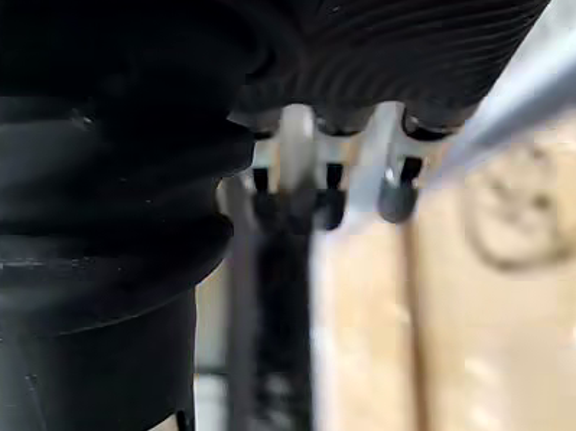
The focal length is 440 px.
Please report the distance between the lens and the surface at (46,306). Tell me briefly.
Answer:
The surface at (46,306) sits about 5.4 cm away.
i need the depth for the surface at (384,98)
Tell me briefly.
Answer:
That's 9.6 cm.
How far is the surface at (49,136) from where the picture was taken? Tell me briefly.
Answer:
The surface at (49,136) sits about 4.8 cm away.
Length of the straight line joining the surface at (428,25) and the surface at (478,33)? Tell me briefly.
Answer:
approx 1.0 cm
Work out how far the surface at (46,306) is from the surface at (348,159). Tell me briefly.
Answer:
About 12.1 cm, straight-line.
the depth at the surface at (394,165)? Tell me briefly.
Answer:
It's 15.2 cm away.
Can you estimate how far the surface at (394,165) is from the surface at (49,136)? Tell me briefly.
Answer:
Just about 12.1 cm.
